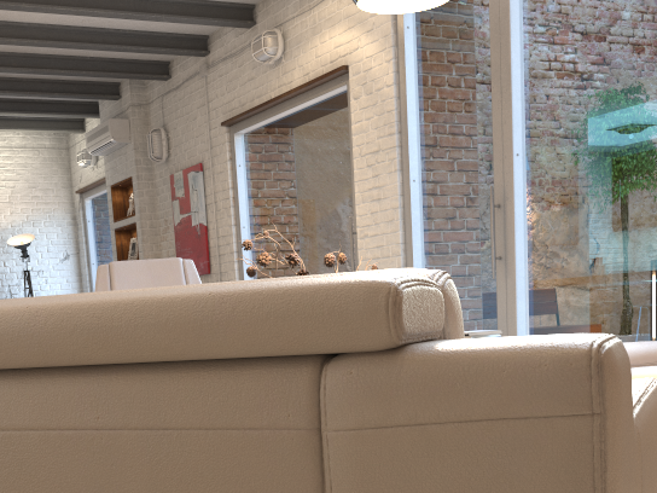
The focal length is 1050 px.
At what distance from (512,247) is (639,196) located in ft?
2.95

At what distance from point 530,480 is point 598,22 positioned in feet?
15.5

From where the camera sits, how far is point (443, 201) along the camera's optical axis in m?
6.76

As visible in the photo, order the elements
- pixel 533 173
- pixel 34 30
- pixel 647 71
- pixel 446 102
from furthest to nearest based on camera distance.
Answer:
pixel 34 30
pixel 446 102
pixel 533 173
pixel 647 71

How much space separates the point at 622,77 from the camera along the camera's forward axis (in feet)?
18.0

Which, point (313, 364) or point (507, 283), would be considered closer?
point (313, 364)

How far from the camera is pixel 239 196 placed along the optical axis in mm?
9203

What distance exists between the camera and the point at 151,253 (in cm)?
1071

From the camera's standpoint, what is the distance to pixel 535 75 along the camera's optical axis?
19.8 ft

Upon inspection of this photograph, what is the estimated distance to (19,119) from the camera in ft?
40.3

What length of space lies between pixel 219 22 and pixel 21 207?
5.27 metres

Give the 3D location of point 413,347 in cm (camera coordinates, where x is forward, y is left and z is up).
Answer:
(136, -11, -13)

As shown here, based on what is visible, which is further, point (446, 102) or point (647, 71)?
point (446, 102)

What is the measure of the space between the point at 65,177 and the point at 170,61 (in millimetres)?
3498

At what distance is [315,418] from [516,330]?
4792mm

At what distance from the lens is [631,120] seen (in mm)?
5424

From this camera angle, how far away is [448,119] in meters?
6.72

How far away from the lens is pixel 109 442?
57.9 inches

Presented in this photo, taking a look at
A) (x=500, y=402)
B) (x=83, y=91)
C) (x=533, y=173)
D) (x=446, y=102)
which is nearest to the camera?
(x=500, y=402)

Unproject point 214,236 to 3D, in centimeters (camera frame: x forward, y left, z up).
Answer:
(957, 101, 8)

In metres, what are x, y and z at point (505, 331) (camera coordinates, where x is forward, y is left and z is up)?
(6.12, -1.01, -0.48)

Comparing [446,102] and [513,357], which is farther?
[446,102]

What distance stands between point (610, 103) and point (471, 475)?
4539 mm
